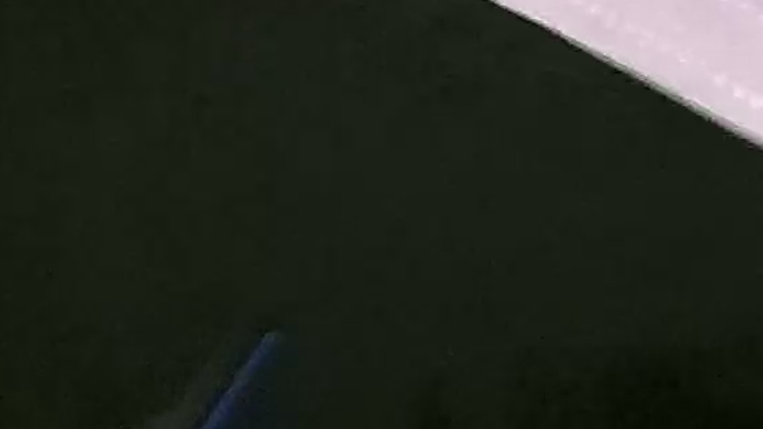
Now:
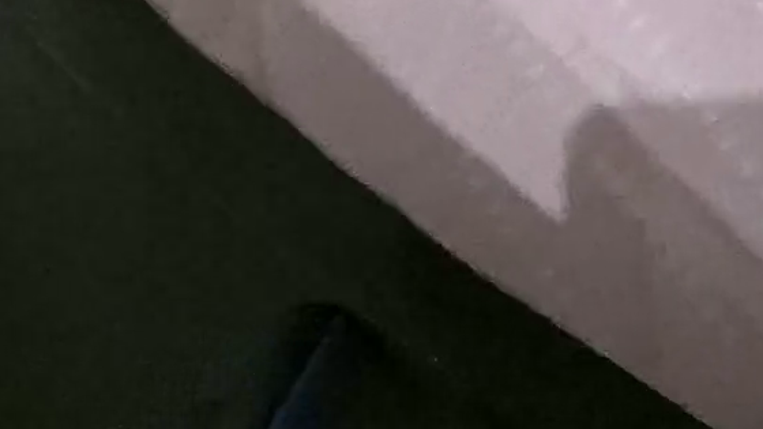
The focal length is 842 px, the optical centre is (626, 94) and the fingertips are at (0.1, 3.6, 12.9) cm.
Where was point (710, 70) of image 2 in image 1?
[691, 40]
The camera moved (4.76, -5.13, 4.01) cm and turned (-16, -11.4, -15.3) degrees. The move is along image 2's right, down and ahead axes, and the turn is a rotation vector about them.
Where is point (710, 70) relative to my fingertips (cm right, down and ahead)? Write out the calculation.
Match in image 1: (691, 40)
Lens distortion: small
Corrected for the turn = (691, 40) rotated by (16, 11.4, 15.3) degrees = (919, -166)
Shift in y = -166 - 70 = -236 px
Pixels from centre = -166 - 94 = -260 px
Depth = (focal length × move down - pixels from centre × move ahead) / shift = (842 × (-5.13) - (-260) × 4.01) / (-236) = (-4319.46 - (-1042.6)) / (-236) = -3276.86 / (-236) = 13.9 cm
Right of the camera = (x - centre x) × depth / focal length = (710 - 626) × 13.9 / 842 = 1.4 cm
Down from the camera = (y - centre y) × depth / focal length = (70 - 94) × 13.9 / 842 = -0.4 cm
From the fingertips = (right, down, depth) - fingertips = (1.4, -0.4, 13.9) - (0.1, 3.6, 12.9) = (1.3, -4.0, 1.0) cm
Between the fingers? no
